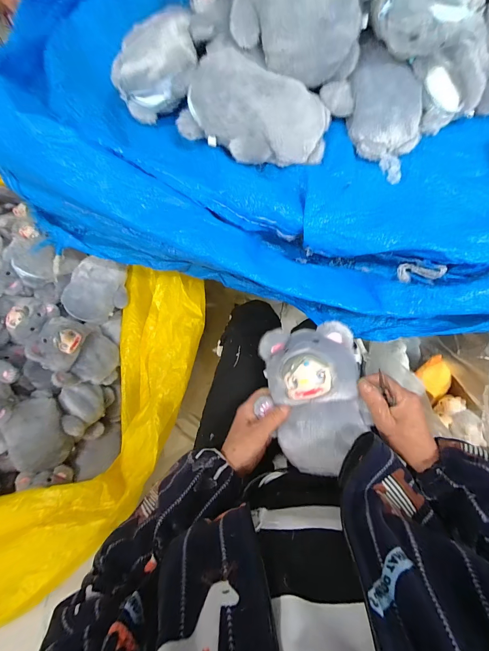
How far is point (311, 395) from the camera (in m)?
0.355
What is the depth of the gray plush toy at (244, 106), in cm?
39.4
